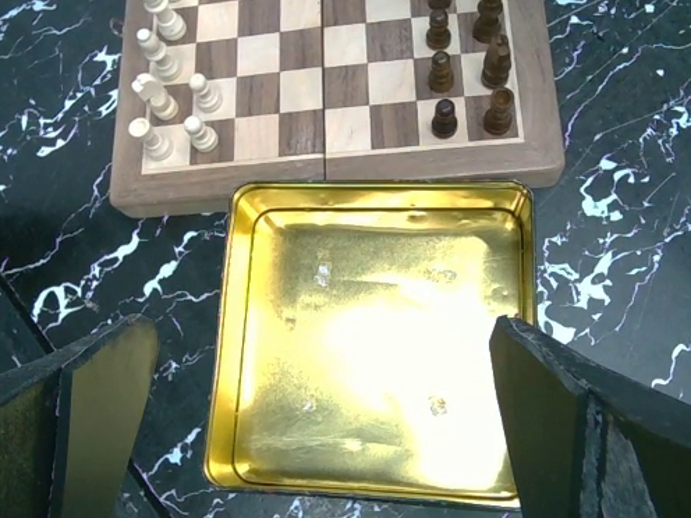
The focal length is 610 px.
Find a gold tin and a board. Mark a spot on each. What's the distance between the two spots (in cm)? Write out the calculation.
Gold tin: pixel (381, 269), depth ≈ 37.5 cm
Board: pixel (311, 50), depth ≈ 39.8 cm
Offset across the image ≈ 15.1 cm
Depth offset = 39.8 - 37.5 = 2.3 cm
Total distance = √(offset across the image² + depth offset²) = √(15.1² + 2.3²) = 15.3 cm
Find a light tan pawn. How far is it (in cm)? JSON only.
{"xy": [151, 91], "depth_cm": 37.4}
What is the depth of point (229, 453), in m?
0.344
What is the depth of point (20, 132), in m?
0.446
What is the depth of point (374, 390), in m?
0.357
